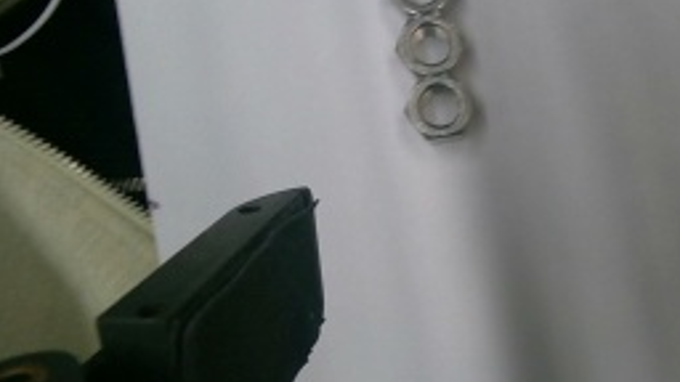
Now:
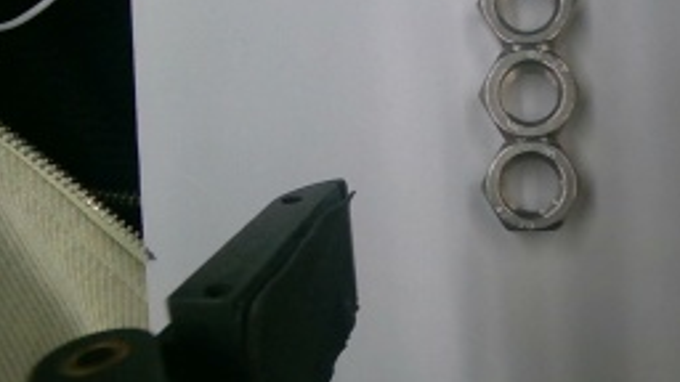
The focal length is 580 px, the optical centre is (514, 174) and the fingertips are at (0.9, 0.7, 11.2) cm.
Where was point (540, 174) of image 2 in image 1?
[444, 97]
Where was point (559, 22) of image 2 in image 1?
out of view
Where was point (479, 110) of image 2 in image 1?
[396, 61]
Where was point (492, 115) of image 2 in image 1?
[406, 62]
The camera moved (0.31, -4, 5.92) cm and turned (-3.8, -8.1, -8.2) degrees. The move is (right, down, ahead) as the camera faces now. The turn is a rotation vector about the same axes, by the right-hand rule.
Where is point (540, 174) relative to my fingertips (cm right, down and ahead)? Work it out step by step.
Same point in image 1: (444, 97)
Lens distortion: small
With the camera's turn undone = (444, 97) rotated by (3.8, 8.1, 8.2) degrees = (540, 55)
Disparity in y = 55 − 174 = -119 px
Pixels from centre = 55 − 174 = -119 px
Depth = (focal length × move down − pixels from centre × move ahead) ÷ disparity = (580 × (-4) − (-119) × 5.92) ÷ (-119) = (-2320 − (-704.48)) ÷ (-119) = -1615.52 ÷ (-119) = 13.6 cm
Right of the camera = (x − centre x) × depth ÷ focal length = (540 − 514) × 13.6 ÷ 580 = 0.6 cm
Down from the camera = (y − centre y) × depth ÷ focal length = (174 − 174) × 13.6 ÷ 580 = 0.0 cm
Offset = (right, down, depth) − fingertips = (0.6, 0.0, 13.6) − (0.9, 0.7, 11.2) = (-0.3, -0.7, 2.4) cm
Would closing now pinch that exact spot? no
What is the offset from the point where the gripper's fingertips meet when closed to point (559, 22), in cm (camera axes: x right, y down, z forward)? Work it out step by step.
Same point in image 1: out of view, so can't triangulate
Depth by eye ≈ 13.5 cm
Right of the camera = (x − centre x) × depth ÷ focal length = (559 − 514) × 13.5 ÷ 580 = 1.0 cm
Down from the camera = (y − centre y) × depth ÷ focal length = (22 − 174) × 13.5 ÷ 580 = -3.5 cm
Offset = (right, down, depth) − fingertips = (1.0, -3.5, 13.5) − (0.9, 0.7, 11.2) = (0.1, -4.2, 2.3) cm
Would closing now pinch that exact spot? no
